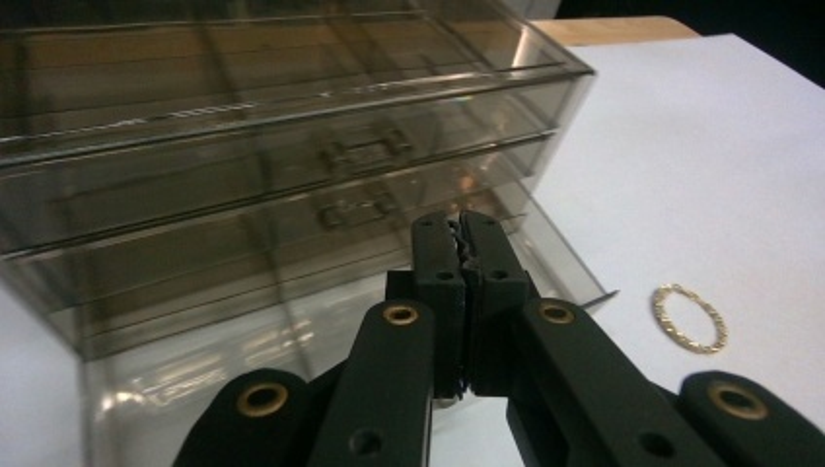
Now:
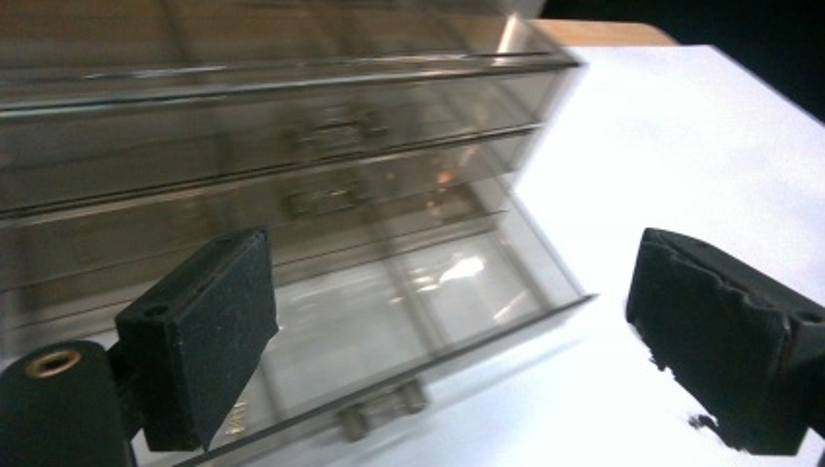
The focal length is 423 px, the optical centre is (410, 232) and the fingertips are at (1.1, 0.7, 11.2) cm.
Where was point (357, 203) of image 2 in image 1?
[387, 212]
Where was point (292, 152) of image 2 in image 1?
[327, 171]
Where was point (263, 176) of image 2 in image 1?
[300, 193]
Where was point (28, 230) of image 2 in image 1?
[95, 252]
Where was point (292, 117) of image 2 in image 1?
[326, 139]
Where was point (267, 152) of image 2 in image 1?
[304, 172]
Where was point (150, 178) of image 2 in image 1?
[200, 200]
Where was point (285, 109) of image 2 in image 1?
[318, 132]
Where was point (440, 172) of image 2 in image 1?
[463, 178]
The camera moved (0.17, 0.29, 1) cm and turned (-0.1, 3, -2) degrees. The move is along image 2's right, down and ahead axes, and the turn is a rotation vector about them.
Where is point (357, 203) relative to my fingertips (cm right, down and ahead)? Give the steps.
In image 1: (387, 212)
Lens distortion: small
Corrected for the turn = (387, 212) rotated by (0.1, -3, 2) degrees = (365, 210)
Disparity in x = 365 - 357 = 8 px, too small to triangulate
Depth ≈ 18.3 cm
Right of the camera = (x - centre x) × depth / focal length = (357 - 410) × 18.3 / 423 = -2.3 cm
Down from the camera = (y - centre y) × depth / focal length = (203 - 232) × 18.3 / 423 = -1.3 cm
From the fingertips = (right, down, depth) - fingertips = (-2.3, -1.3, 18.3) - (1.1, 0.7, 11.2) = (-3.4, -2.0, 7.1) cm
Between the fingers? no
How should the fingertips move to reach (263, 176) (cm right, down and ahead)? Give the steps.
In image 1: (300, 193)
Lens distortion: small
Corrected for the turn = (300, 193) rotated by (0.1, -3, 2) degrees = (277, 187)
Disparity in x = 277 - 263 = 14 px
Pixels from centre = 277 - 410 = -133 px
Depth = (focal length × move right - pixels from centre × move ahead) / disparity = (423 × 0.17 - (-133) × 1) / 14 = (71.91 - (-133)) / 14 = 204.91 / 14 = 14.6 cm
Right of the camera = (x - centre x) × depth / focal length = (263 - 410) × 14.6 / 423 = -5.1 cm
Down from the camera = (y - centre y) × depth / focal length = (176 - 232) × 14.6 / 423 = -1.9 cm
From the fingertips = (right, down, depth) - fingertips = (-5.1, -1.9, 14.6) - (1.1, 0.7, 11.2) = (-6.2, -2.6, 3.4) cm
Between the fingers? no
